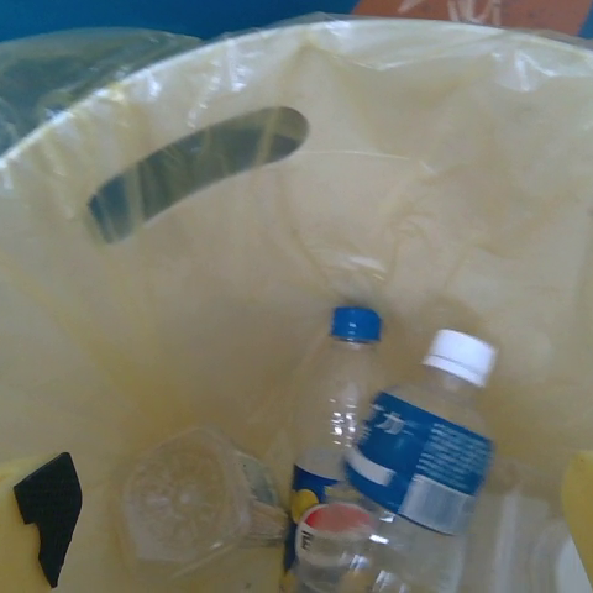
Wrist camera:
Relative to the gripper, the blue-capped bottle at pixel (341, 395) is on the right.
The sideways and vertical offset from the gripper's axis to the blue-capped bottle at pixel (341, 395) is 1 cm right and 10 cm down.
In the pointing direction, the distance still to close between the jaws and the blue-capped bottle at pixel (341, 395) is 16 cm.
